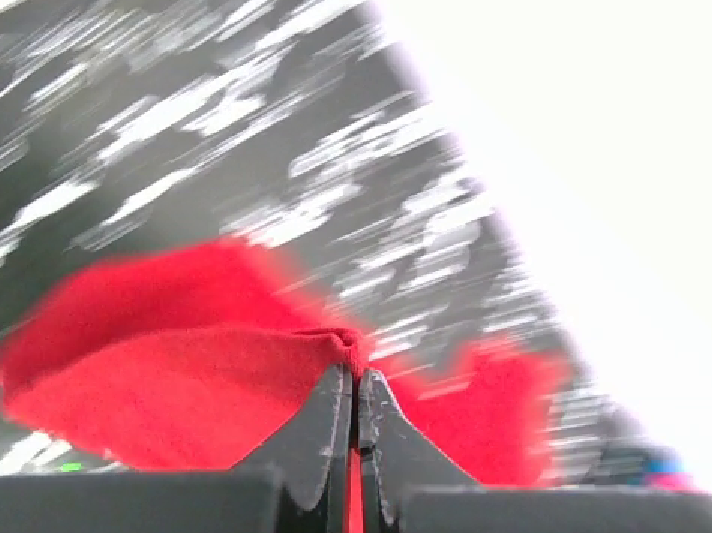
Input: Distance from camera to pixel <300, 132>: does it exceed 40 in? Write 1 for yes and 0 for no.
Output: 0
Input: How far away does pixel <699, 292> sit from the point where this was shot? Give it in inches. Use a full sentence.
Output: The depth of pixel <699, 292> is 25.2 in.
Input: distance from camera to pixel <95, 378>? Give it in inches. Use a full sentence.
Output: From where the picture was taken, pixel <95, 378> is about 14.5 in away.
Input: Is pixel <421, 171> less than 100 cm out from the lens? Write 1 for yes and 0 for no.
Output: 1
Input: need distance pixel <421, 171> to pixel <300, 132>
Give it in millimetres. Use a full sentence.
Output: The straight-line distance between pixel <421, 171> and pixel <300, 132> is 166 mm.
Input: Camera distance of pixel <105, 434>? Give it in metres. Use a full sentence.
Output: The distance between the lens and pixel <105, 434> is 0.365 m.
